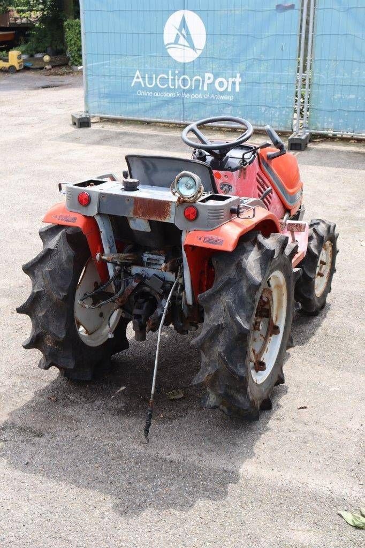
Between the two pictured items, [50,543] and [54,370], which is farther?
[54,370]

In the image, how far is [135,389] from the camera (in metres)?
4.45

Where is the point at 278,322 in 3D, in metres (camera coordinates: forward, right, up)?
(4.32, 0.64, -0.33)

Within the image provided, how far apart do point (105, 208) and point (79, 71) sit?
19.4 metres

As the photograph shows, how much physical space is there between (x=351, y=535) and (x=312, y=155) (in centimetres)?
868

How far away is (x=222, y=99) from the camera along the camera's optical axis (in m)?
12.2

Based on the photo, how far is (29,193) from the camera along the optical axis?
360 inches

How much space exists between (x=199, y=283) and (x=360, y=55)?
8316 mm

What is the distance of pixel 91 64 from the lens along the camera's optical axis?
43.5 ft

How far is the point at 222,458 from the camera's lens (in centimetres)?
373

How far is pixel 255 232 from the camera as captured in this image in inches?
154

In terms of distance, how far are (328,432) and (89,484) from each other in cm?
148

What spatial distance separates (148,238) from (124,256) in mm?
190

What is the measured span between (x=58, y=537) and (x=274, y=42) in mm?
10146

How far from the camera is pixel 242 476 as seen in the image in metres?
3.58

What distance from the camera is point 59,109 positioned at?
15273 millimetres

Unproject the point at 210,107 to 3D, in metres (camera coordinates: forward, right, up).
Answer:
(12.38, 0.54, 3.18)

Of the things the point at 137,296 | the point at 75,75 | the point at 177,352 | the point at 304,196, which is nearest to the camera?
the point at 137,296

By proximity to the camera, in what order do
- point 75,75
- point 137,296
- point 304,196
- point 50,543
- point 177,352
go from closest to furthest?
point 50,543, point 137,296, point 177,352, point 304,196, point 75,75

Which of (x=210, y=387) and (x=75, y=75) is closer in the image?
(x=210, y=387)

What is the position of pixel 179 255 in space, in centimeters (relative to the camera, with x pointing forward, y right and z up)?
(409, -2, 12)

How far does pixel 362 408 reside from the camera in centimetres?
421

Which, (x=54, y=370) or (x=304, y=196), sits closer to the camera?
(x=54, y=370)
